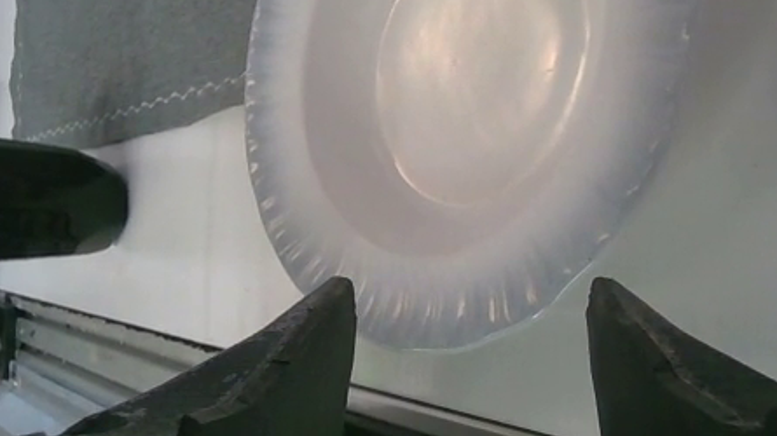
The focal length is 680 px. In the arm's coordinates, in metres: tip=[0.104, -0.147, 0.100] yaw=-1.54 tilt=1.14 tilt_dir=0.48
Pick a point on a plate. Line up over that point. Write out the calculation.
Plate: pixel (474, 30)
Where the gripper would land: (657, 286)
Gap right in the image ~ -0.068 m
Gap up in the image ~ 0.095 m
Image right, in the arm's axes = (cos(yaw), sin(yaw)) = (cos(-1.54), sin(-1.54)) = (0.031, -1.000)
Image up, in the arm's axes = (-sin(yaw), cos(yaw)) = (1.000, 0.031)
Move = gap right * image right + gap up * image up = -0.068 * (0.031, -1.000) + 0.095 * (1.000, 0.031) = (0.093, 0.071) m
Goal = tip + move = (0.104, -0.147) + (0.093, 0.071) = (0.197, -0.076) m
Length of the move = sqrt(0.093**2 + 0.071**2) = 0.117 m
Lined up before the move (within 0.02 m)? 0.117 >= 0.02, so no
